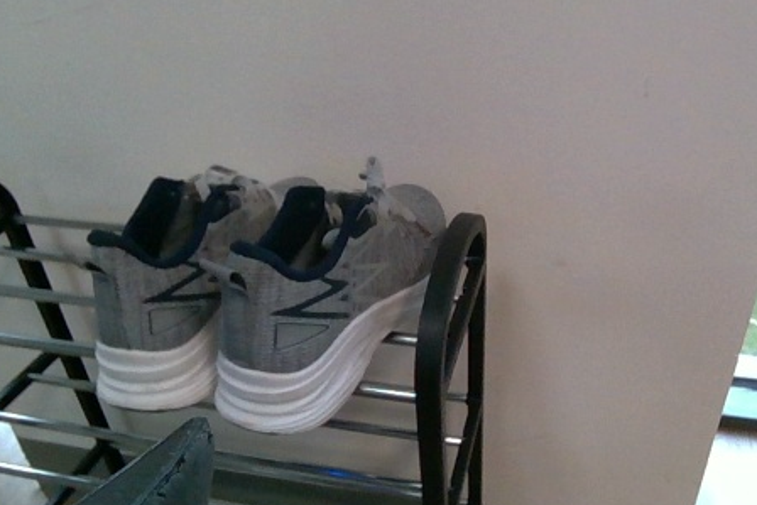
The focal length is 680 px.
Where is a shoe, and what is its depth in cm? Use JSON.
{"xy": [315, 293], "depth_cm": 38.0}
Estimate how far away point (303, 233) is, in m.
0.42
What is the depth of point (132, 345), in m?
0.39
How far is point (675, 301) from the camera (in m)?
0.61
